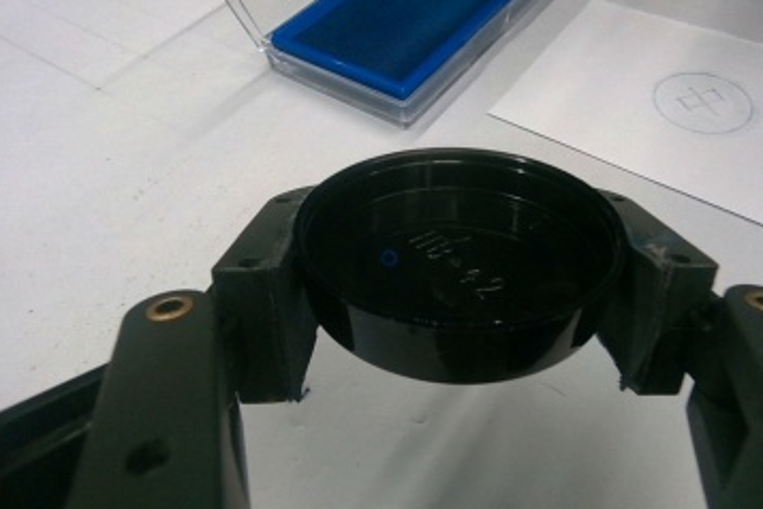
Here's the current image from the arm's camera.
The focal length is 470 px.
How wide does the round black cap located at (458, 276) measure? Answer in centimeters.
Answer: Something like 5.8 cm.
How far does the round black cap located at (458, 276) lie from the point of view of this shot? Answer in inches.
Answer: It's 3.8 in away.
